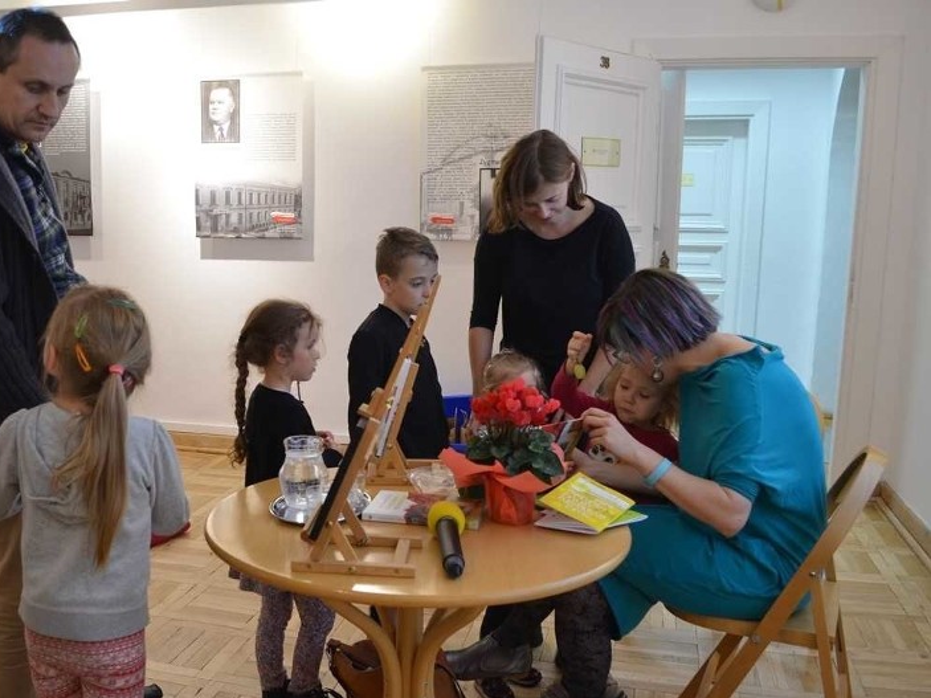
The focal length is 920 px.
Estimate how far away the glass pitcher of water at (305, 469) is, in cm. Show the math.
Edge pixels: (307, 435), (297, 510)
Real span parallel to the image plane ≈ 14.3 cm
Span in pixels = √((307 - 297)² + (510 - 435)²) = 76 px
Depth = focal length · real span / span in pixels = 920 · 14.3 / 76 = 173.1 cm
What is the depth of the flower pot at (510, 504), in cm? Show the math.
Edge pixels: (484, 499), (535, 499)
Real span parallel to the image plane ≈ 9.2 cm
Span in pixels = 535 - 484 = 51 px
Depth = focal length · real span / span in pixels = 920 · 9.2 / 51 = 166.0 cm
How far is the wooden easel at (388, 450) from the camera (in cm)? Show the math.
Edge pixels: (435, 277), (399, 484)
Real span parallel to the image plane ≈ 38.5 cm
Span in pixels = √((435 - 399)² + (484 - 277)²) = 210 px
Depth = focal length · real span / span in pixels = 920 · 38.5 / 210 = 168.7 cm
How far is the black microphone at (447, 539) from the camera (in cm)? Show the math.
Edge pixels: (448, 500), (448, 578)
Real span parallel to the image plane ≈ 13.2 cm
Span in pixels = 578 - 500 = 78 px
Depth = focal length · real span / span in pixels = 920 · 13.2 / 78 = 155.7 cm
